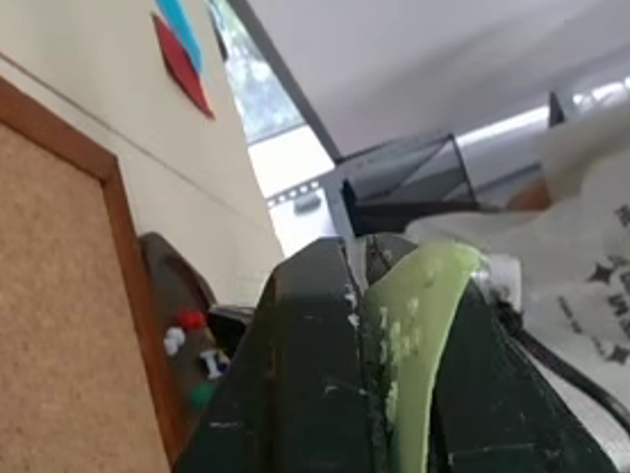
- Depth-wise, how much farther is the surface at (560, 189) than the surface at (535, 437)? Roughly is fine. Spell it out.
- one thousand seventy-two millimetres
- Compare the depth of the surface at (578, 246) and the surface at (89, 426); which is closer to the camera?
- the surface at (89, 426)
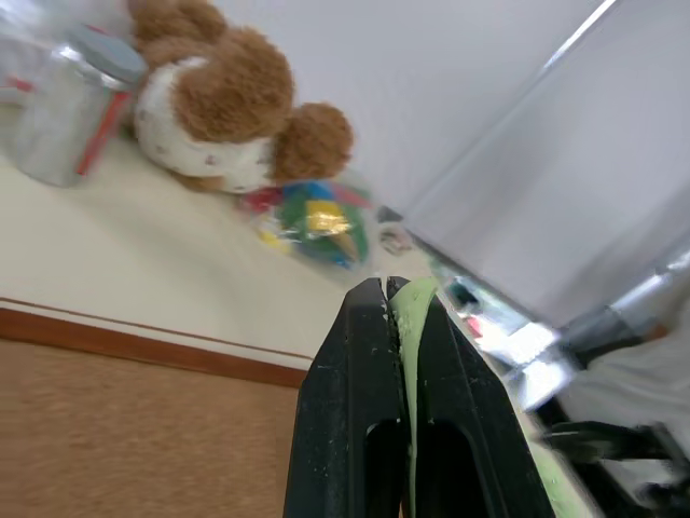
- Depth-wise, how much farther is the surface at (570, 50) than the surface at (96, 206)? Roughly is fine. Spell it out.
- five hundred fifteen millimetres
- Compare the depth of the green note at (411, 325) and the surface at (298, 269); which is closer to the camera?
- the green note at (411, 325)
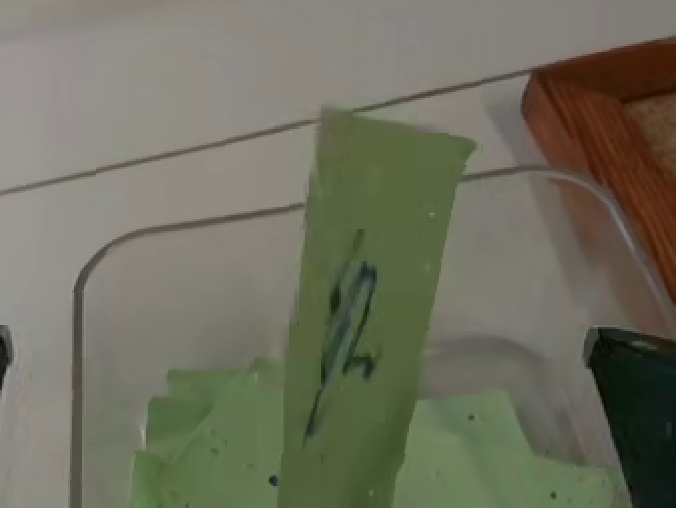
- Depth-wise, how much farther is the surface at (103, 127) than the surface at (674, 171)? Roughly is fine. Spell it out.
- thirty-nine millimetres
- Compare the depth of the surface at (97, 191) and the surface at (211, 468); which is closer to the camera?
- the surface at (211, 468)
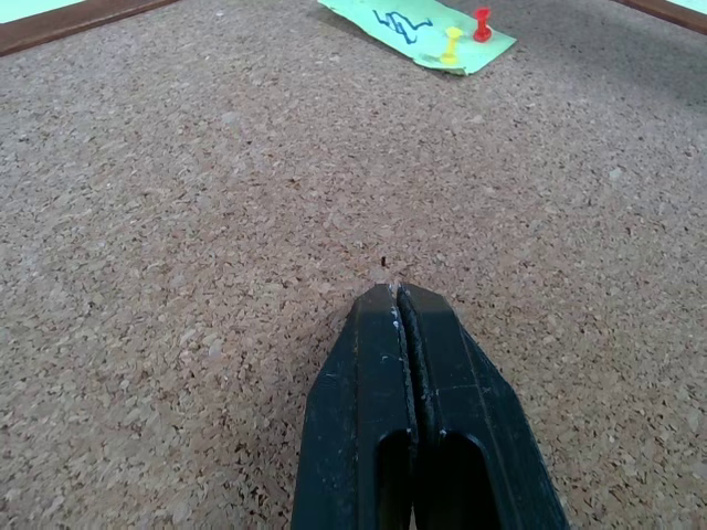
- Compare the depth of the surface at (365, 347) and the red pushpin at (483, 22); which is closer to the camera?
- the surface at (365, 347)
